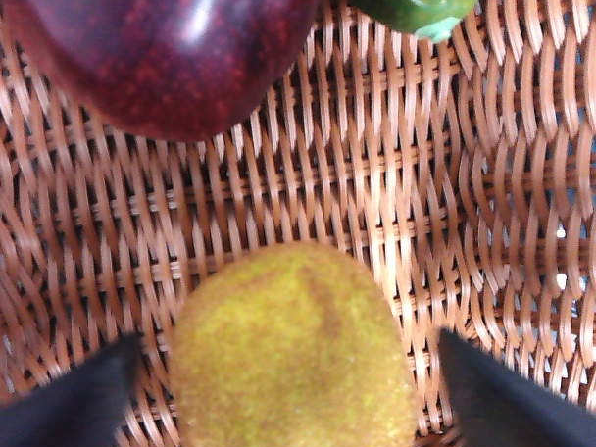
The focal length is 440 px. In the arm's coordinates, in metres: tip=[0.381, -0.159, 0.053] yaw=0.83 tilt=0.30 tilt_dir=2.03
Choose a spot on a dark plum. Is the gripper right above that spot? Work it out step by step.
Dark plum: at (166, 57)
Going straight down, the gripper lands at: (293, 340)
Offset right in the picture ~ -0.026 m
Offset up in the picture ~ 0.064 m
Picture right, in the arm's axes = (cos(yaw), sin(yaw)) = (cos(0.83), sin(0.83)) = (0.675, 0.738)
Picture up, in the arm's axes = (-sin(yaw), cos(yaw)) = (-0.738, 0.675)
Move = offset right * picture right + offset up * picture up = -0.026 * (0.675, 0.738) + 0.064 * (-0.738, 0.675) = (-0.065, 0.024) m
Target = tip + move = (0.381, -0.159) + (-0.065, 0.024) = (0.316, -0.135) m
Length of the move = sqrt((-0.065)**2 + 0.024**2) = 0.069 m
Lined up (within 0.02 m)? 0.069 >= 0.02, so no
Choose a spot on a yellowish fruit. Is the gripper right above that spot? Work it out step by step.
Yellowish fruit: at (292, 362)
Going straight down, the gripper lands at: (293, 340)
Offset right in the picture ~ -0.004 m
Offset up in the picture ~ 0.006 m (measured parallel to the ground, though from here the point appears below the landing spot)
Picture right, in the arm's axes = (cos(yaw), sin(yaw)) = (cos(0.83), sin(0.83)) = (0.675, 0.738)
Picture up, in the arm's axes = (-sin(yaw), cos(yaw)) = (-0.738, 0.675)
Move = offset right * picture right + offset up * picture up = -0.004 * (0.675, 0.738) + 0.006 * (-0.738, 0.675) = (-0.007, 0.001) m
Target = tip + move = (0.381, -0.159) + (-0.007, 0.001) = (0.374, -0.158) m
Length of the move = sqrt((-0.007)**2 + 0.001**2) = 0.007 m
Lined up (within 0.02 m)? 0.007 < 0.02, so yes
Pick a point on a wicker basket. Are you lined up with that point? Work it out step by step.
Wicker basket: at (410, 194)
Going straight down, the gripper lands at: (293, 340)
Offset right in the picture ~ 0.038 m
Offset up in the picture ~ 0.040 m
Picture right, in the arm's axes = (cos(yaw), sin(yaw)) = (cos(0.83), sin(0.83)) = (0.675, 0.738)
Picture up, in the arm's axes = (-sin(yaw), cos(yaw)) = (-0.738, 0.675)
Move = offset right * picture right + offset up * picture up = 0.038 * (0.675, 0.738) + 0.040 * (-0.738, 0.675) = (-0.004, 0.055) m
Target = tip + move = (0.381, -0.159) + (-0.004, 0.055) = (0.377, -0.104) m
Length of the move = sqrt((-0.004)**2 + 0.055**2) = 0.055 m
Lined up (within 0.02 m)? 0.055 >= 0.02, so no
